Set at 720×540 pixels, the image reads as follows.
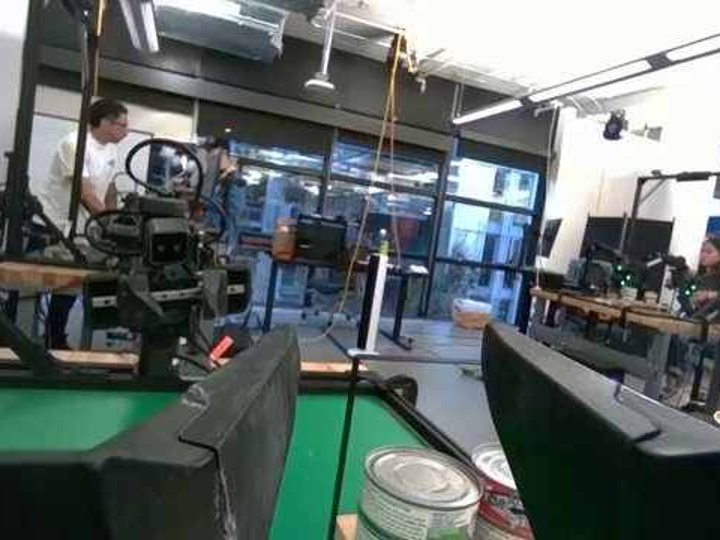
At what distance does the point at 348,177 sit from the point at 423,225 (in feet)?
2.915

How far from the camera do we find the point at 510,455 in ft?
0.308

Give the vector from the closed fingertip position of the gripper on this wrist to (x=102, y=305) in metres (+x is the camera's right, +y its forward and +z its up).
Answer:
(-0.291, 0.421, -0.021)

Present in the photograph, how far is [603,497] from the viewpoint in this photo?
0.067 metres

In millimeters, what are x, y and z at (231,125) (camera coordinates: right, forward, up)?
(-1187, 4503, 1341)

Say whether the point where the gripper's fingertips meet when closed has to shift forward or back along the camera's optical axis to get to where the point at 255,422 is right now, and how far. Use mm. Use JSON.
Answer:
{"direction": "back", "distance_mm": 39}

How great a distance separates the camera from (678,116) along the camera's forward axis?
417.3 cm

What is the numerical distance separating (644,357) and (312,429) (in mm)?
2715

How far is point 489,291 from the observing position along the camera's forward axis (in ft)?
16.314

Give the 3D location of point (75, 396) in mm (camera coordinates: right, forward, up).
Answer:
(-374, 635, -167)

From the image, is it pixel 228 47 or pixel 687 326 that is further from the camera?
pixel 228 47

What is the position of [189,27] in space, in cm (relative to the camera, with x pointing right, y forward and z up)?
(-138.8, 393.5, 197.6)

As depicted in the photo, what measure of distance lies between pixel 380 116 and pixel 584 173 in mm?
2031

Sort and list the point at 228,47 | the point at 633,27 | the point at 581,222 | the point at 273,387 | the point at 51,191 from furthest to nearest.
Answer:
1. the point at 581,222
2. the point at 228,47
3. the point at 633,27
4. the point at 51,191
5. the point at 273,387

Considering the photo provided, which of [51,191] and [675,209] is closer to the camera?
[51,191]

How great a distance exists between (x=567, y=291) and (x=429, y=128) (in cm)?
231.0

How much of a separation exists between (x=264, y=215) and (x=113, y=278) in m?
4.161

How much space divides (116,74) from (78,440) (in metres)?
4.467

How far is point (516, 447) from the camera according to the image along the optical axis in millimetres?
92

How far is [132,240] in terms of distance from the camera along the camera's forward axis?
588mm

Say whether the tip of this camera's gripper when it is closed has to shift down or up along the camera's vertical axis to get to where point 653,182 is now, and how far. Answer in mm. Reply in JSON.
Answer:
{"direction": "up", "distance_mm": 682}

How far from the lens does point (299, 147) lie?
4.662 meters

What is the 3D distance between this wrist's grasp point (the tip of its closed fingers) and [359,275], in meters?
3.659

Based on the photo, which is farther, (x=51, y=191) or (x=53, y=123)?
(x=53, y=123)

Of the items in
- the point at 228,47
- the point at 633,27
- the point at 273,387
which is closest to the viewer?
the point at 273,387

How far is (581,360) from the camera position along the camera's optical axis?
2.906 meters

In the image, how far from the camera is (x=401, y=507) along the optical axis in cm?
31.8
